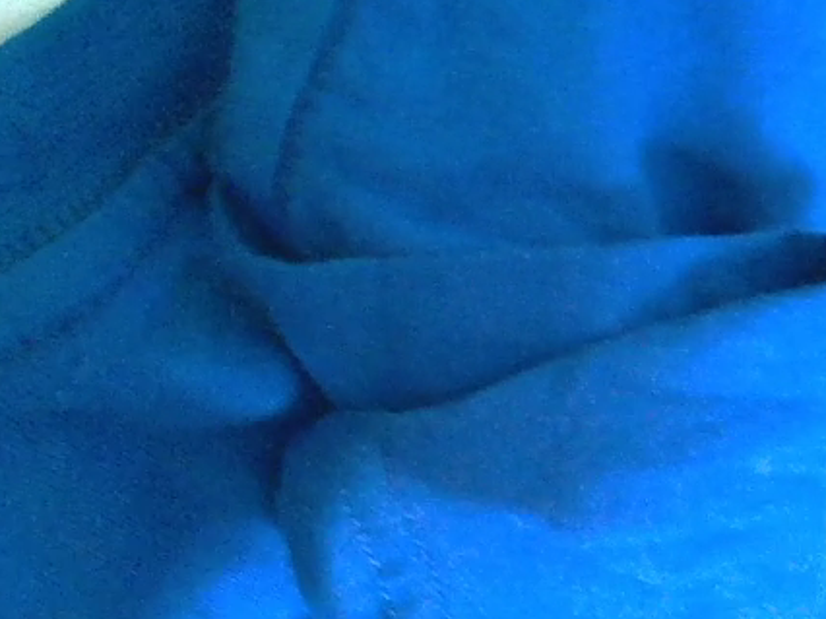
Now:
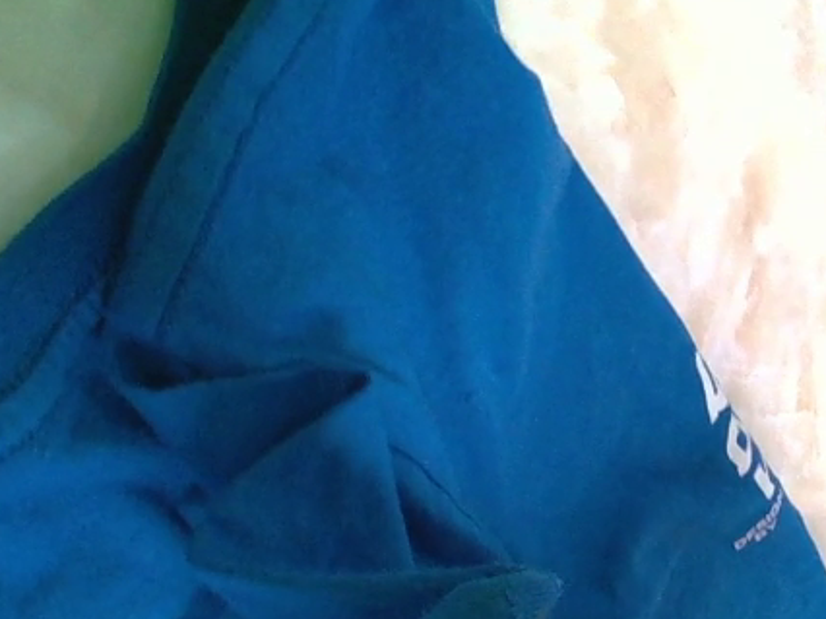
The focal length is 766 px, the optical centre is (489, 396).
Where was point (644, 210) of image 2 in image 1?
out of view
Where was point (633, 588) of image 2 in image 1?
out of view
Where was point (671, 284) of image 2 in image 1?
out of view
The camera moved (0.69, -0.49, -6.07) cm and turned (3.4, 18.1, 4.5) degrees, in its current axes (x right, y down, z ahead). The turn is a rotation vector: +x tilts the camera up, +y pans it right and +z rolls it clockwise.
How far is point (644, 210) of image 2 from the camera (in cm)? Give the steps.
In image 1: out of view, so can't triangulate
Depth by eye ≈ 26.5 cm
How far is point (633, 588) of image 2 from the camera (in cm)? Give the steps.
In image 1: out of view, so can't triangulate
Depth by eye ≈ 28.0 cm
